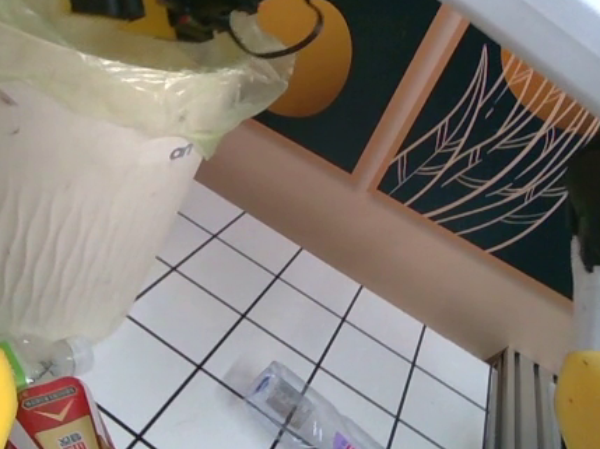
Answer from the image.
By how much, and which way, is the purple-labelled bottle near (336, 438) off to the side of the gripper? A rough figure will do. right: 5 cm
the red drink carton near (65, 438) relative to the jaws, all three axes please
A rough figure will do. left: 15 cm, then down: 25 cm, then forward: 18 cm
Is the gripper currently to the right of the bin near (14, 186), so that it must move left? yes
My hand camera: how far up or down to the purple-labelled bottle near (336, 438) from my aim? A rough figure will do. down: 35 cm
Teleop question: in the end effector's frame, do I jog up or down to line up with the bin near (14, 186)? down
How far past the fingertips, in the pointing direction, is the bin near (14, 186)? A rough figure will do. 26 cm
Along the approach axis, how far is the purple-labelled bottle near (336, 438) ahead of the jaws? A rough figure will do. 26 cm
